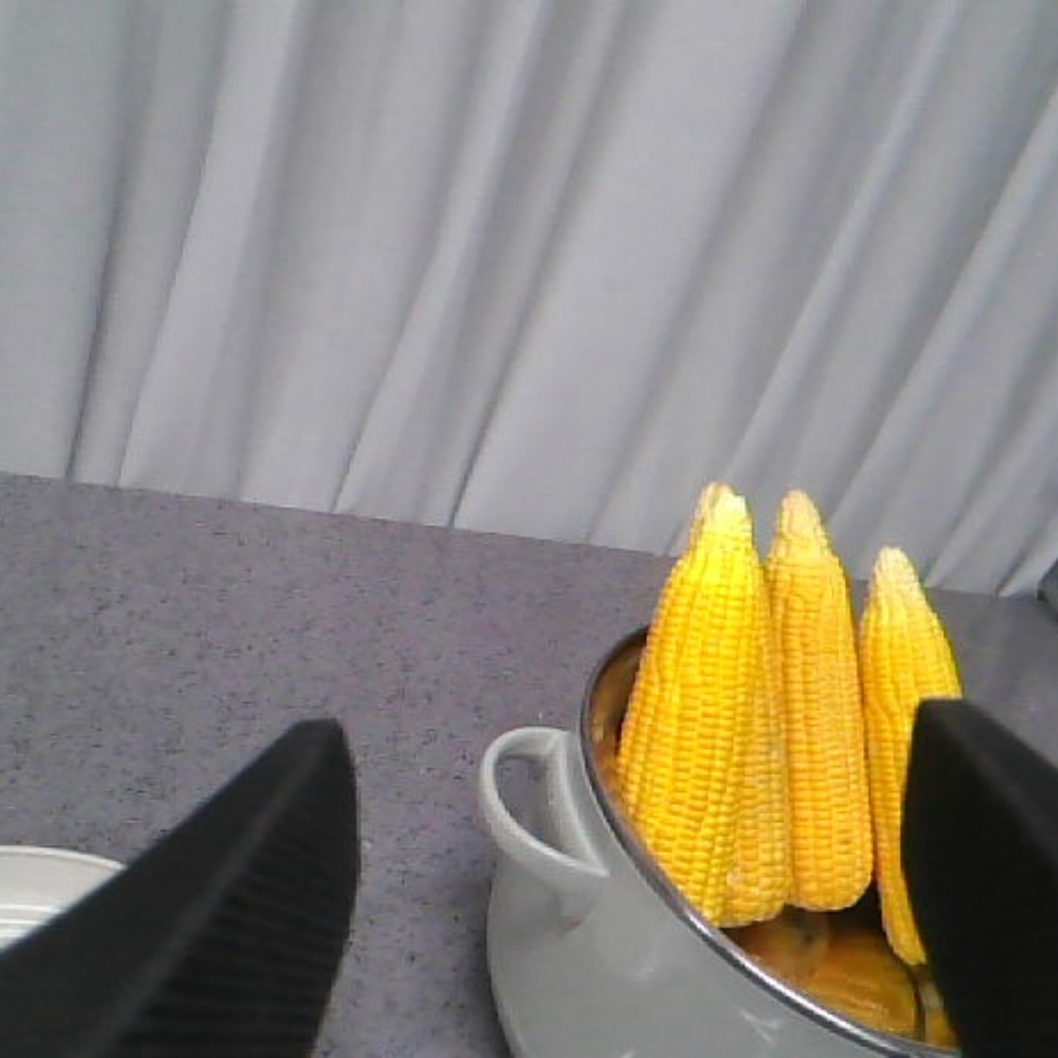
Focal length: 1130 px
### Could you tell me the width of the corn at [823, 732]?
Approx. 3.6 centimeters.

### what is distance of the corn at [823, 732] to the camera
Approx. 48.9 centimeters.

